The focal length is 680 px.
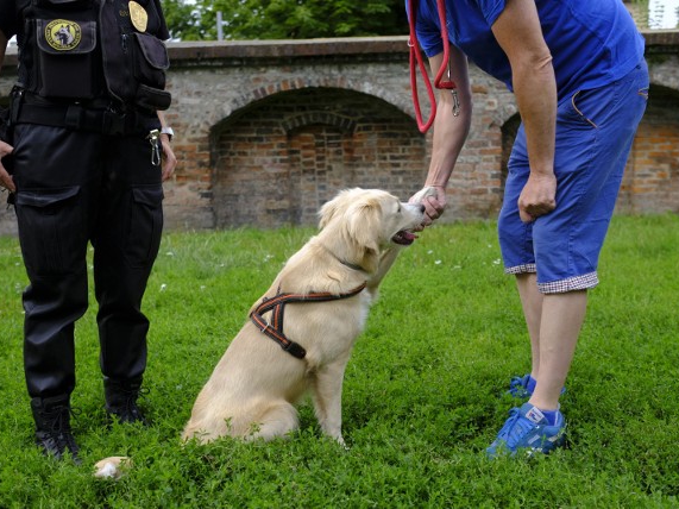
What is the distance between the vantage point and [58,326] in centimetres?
306

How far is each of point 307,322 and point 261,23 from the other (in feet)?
69.7

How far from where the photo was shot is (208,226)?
1068cm

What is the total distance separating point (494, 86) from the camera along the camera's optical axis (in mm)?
10064

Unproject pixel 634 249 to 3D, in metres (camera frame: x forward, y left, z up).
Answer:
(7.05, -3.10, 0.06)

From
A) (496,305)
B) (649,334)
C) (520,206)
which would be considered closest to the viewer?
(520,206)

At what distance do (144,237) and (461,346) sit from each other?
2.12 m

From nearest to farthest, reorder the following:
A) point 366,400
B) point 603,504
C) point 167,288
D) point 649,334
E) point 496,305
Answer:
point 603,504 → point 366,400 → point 649,334 → point 496,305 → point 167,288

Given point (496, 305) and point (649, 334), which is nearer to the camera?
point (649, 334)

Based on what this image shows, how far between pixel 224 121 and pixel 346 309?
26.1 feet

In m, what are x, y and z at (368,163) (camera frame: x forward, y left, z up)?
(11.16, -0.47, 1.50)

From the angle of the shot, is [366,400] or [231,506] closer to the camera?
[231,506]

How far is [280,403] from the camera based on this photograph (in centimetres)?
304

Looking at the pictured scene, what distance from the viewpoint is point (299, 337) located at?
3085 millimetres

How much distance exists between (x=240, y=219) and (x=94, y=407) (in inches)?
302

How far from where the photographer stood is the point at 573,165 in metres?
2.74

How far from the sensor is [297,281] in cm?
321

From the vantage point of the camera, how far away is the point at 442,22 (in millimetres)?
2768

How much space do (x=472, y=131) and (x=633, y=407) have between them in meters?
7.40

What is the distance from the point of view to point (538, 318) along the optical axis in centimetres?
336

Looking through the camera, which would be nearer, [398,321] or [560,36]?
[560,36]

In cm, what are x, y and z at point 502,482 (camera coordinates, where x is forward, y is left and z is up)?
(259, -63, -88)

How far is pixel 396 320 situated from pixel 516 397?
1646 millimetres
